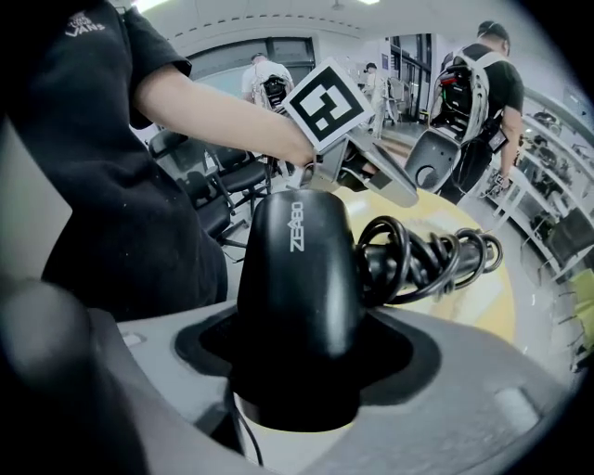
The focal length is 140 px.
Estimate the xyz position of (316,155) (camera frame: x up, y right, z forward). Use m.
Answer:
(0.082, 0.018, 0.136)

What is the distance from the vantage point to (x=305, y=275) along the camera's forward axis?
8.6 centimetres

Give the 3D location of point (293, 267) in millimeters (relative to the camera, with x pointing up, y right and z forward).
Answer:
(-22, -4, 87)

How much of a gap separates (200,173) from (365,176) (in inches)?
52.66

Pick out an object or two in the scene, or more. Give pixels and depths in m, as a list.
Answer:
- hair dryer (300,270): 0.087 m

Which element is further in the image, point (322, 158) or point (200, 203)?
point (200, 203)

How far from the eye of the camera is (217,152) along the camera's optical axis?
129.9cm

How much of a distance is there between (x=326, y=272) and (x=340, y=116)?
130 mm

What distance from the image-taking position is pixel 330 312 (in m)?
0.082

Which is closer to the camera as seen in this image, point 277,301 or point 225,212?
point 277,301

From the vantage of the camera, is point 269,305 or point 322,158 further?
point 322,158

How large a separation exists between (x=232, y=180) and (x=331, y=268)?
4.727ft

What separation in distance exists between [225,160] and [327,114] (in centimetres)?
171.7

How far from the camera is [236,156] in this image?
1.441 metres

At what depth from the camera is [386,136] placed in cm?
264.9

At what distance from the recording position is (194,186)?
3.315ft

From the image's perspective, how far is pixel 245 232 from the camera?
148.2cm

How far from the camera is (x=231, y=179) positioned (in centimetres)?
126.5
